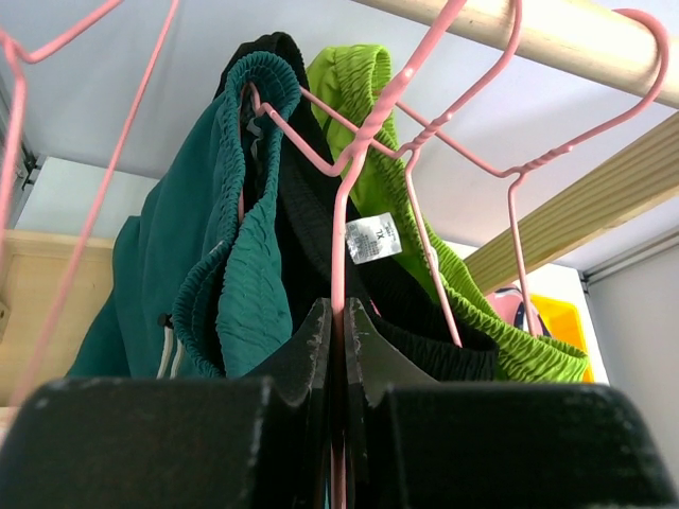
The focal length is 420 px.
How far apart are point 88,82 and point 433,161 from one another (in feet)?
1.659

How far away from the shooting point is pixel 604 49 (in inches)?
7.07

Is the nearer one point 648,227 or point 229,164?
point 229,164

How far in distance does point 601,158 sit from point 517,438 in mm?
759

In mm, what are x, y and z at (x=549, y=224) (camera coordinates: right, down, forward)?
(183, -27, 361)

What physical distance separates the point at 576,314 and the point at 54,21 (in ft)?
3.201

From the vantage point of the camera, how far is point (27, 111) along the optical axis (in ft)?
1.907

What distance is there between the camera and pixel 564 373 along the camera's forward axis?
279 mm

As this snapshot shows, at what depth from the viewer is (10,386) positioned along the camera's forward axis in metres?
0.500

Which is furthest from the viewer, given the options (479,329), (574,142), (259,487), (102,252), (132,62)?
(102,252)

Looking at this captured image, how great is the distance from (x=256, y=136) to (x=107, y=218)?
0.496 m

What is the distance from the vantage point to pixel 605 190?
314 mm

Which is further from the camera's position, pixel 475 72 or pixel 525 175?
pixel 475 72

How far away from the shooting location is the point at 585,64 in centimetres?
18.4

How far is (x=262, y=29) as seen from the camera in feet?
1.526

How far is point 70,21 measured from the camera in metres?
0.461

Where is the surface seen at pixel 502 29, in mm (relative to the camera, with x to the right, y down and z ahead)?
(64, -90, 163)

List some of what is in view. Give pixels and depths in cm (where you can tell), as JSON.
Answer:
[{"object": "black shorts", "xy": [318, 228], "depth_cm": 31.3}, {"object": "pink wire hanger", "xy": [342, 213]}]
